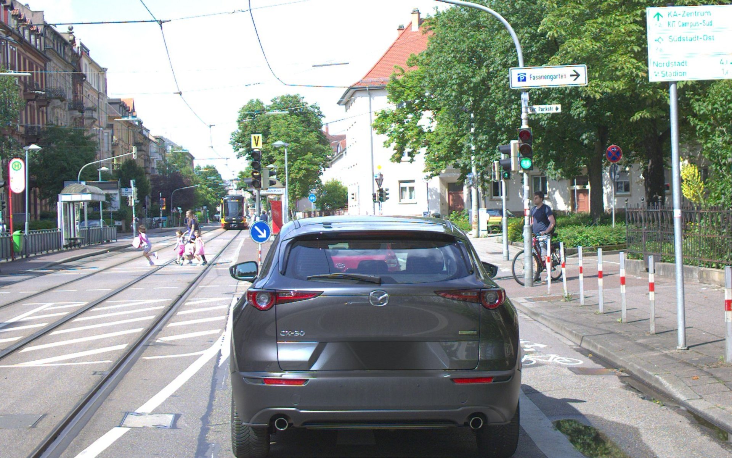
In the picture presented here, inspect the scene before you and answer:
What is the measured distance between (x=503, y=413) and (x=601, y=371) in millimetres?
5919

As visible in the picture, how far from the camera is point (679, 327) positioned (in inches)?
618

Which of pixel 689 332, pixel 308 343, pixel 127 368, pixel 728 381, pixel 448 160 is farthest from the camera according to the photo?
pixel 448 160

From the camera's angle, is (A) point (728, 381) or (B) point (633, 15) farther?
(B) point (633, 15)

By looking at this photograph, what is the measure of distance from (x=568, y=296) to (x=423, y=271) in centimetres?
1387

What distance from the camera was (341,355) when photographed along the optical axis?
286 inches

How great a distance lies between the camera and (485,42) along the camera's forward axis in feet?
149

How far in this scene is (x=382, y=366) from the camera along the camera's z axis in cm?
746

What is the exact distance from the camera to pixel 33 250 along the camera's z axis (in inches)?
1752

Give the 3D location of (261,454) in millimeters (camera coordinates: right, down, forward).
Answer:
(-615, 1373, 7863)

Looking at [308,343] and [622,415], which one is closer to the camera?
[308,343]

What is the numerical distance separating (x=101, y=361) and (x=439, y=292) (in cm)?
696

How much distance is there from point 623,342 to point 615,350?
0.68 metres

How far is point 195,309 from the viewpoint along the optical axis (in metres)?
20.6

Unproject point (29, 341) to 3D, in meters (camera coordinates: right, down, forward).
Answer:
(-4.12, 1.43, 16.08)

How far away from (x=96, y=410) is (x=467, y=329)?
365cm

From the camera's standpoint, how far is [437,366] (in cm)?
738

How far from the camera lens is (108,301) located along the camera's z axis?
23.0 meters

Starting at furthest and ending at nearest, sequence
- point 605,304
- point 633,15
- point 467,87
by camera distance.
1. point 467,87
2. point 633,15
3. point 605,304

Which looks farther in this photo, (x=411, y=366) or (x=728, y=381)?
(x=728, y=381)

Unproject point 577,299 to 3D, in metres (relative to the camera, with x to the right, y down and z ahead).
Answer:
(3.37, 1.18, 20.57)

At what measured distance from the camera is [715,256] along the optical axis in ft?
73.3

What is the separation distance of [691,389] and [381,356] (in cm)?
460
